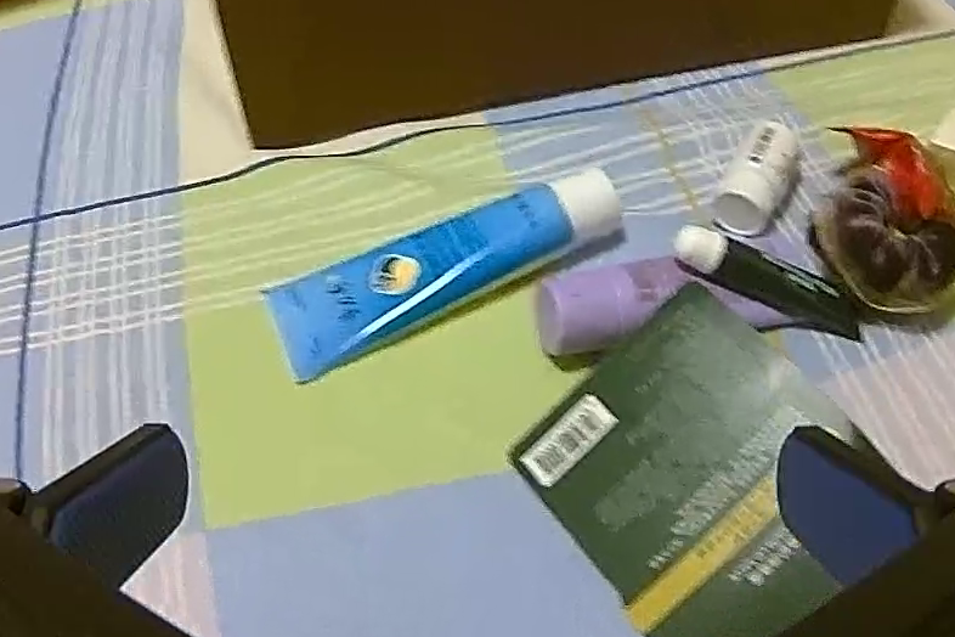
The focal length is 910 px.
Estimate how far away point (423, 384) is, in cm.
31.9
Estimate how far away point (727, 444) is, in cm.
26.8
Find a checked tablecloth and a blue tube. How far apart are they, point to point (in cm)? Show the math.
Checked tablecloth: at (116, 119), depth: about 42.5 cm
Blue tube: at (438, 265), depth: about 33.7 cm
Difference across the image: about 17.9 cm
Depth difference = 42.5 - 33.7 = 8.8 cm
Straight-line distance = sqrt(difference across the image^2 + depth difference^2) = sqrt(17.9^2 + 8.8^2) = 19.9 cm
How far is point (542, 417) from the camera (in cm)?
30.7
